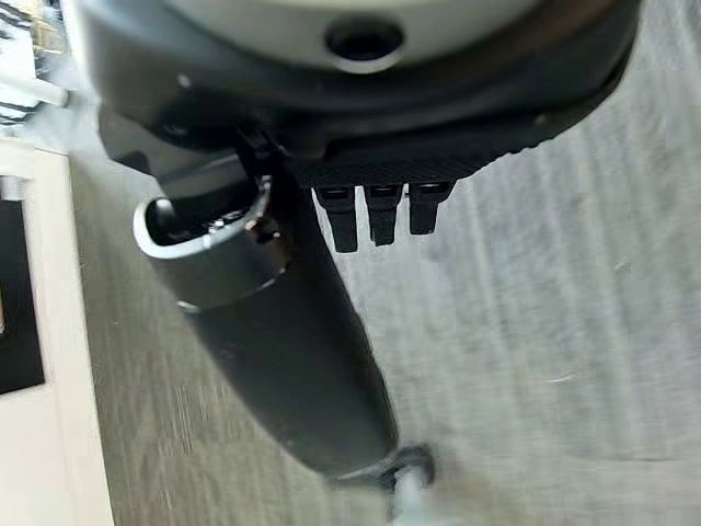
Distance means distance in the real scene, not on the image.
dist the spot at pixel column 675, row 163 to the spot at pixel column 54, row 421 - 140.3 cm
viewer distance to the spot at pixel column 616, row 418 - 45.0 cm
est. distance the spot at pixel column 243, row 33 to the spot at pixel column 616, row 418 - 60.1 cm
